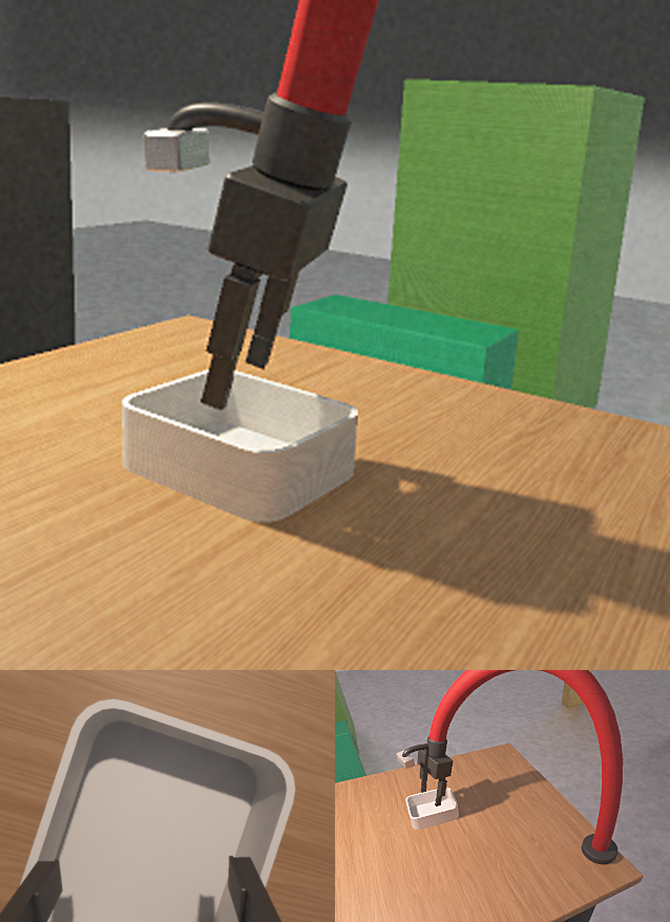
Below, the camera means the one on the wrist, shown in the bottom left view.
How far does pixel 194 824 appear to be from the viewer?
19.6 centimetres

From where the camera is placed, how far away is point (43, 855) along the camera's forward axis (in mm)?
158

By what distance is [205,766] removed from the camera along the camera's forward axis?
194 millimetres

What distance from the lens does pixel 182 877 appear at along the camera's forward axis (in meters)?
0.198

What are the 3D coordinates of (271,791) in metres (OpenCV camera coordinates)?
(0.054, -0.003, 0.173)

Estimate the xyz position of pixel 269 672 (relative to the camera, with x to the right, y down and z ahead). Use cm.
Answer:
(6.1, -7.4, 19.4)

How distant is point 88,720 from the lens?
148mm

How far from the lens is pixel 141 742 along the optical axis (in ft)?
0.624

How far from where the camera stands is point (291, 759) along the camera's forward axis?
0.200 m

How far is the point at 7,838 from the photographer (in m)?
0.193

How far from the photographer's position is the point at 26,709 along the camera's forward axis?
187 millimetres
